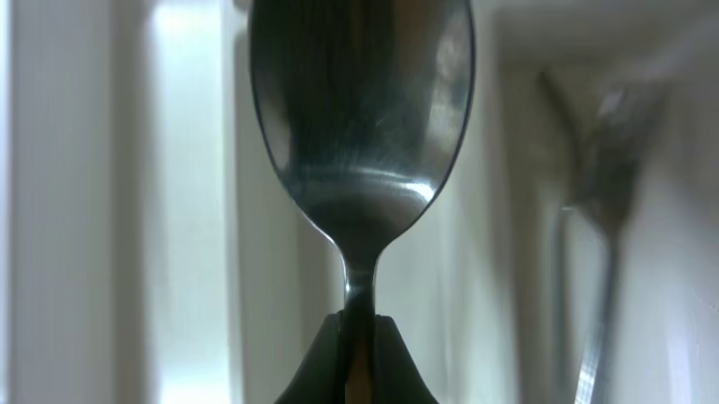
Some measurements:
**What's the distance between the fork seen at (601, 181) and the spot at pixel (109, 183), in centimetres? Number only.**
26.1

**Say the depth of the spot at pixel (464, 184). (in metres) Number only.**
0.182

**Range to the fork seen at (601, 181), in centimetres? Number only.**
17.7

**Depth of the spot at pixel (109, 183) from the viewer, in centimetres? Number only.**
20.4

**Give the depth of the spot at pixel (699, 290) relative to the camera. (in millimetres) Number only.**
165

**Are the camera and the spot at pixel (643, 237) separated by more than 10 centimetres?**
yes

